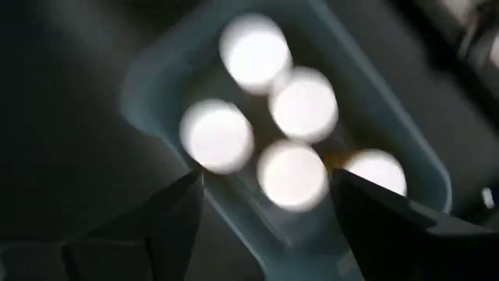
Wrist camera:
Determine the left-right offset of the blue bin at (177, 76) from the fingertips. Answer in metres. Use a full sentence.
Relative to the jaws, the side-to-side position of the blue bin at (177, 76) is 0.071m left.
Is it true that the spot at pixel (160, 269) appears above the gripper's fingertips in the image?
No.
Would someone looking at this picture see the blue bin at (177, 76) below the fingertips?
No.
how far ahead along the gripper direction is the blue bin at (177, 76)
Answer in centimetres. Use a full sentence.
The remaining forward travel before the fingers are even with the blue bin at (177, 76) is 12.2cm.
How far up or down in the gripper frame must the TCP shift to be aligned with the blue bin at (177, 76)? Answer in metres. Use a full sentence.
The TCP, moving up or down in the end effector's frame to center on the blue bin at (177, 76), needs to go 0.030m up.
